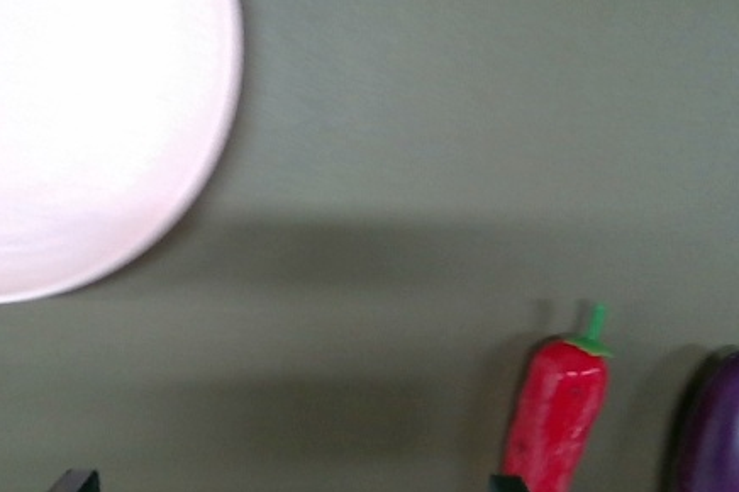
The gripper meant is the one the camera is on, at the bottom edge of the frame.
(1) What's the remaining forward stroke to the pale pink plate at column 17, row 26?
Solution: The pale pink plate at column 17, row 26: 10.4 cm.
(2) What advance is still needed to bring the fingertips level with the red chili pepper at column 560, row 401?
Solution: 10.9 cm along the approach axis.
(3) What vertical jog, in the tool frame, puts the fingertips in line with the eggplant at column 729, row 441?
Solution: The gripper should go 3.4 cm down.
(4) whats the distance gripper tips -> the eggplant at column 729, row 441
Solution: Looks like 21.0 cm.
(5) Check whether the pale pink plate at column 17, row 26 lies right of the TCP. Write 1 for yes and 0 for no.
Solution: 0
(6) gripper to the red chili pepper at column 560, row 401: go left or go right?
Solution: Right, no doubt.
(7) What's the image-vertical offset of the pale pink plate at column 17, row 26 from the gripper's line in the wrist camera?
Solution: About 13.7 cm up.
